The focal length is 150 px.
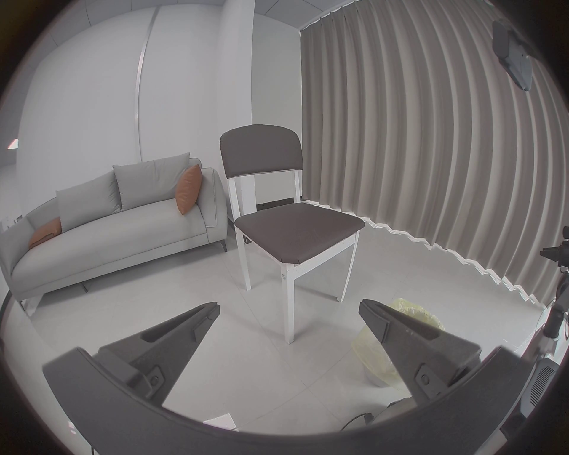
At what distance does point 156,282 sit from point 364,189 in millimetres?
2071

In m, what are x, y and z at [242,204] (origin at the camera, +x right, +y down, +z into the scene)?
(-0.322, -0.185, 1.148)

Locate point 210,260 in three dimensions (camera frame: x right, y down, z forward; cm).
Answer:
(-55.4, 23.7, 105.9)

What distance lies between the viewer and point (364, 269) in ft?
3.072

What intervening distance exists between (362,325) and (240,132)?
0.972 m

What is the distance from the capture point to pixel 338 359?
0.456 m

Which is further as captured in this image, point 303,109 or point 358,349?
point 303,109

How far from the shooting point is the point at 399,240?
1.248 m

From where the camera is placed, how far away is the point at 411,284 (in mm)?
754

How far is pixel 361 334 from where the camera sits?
38.4 centimetres

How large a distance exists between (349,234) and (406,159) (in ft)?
4.132

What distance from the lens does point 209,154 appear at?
1.454 metres

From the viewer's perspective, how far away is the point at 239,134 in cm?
52.5

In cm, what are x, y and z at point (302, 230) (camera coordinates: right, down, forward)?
(5.3, 0.7, 47.0)

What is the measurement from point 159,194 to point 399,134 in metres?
2.229

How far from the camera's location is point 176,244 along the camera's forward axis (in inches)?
35.04

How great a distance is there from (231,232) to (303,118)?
1905mm

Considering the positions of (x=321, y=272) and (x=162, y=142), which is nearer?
(x=321, y=272)

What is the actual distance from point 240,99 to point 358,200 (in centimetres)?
152.5

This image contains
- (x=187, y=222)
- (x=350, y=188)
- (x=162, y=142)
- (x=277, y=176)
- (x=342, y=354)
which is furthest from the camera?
(x=277, y=176)

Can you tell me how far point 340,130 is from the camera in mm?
1569

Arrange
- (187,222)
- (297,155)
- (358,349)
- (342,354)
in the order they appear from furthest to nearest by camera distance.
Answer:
(187,222), (297,155), (342,354), (358,349)
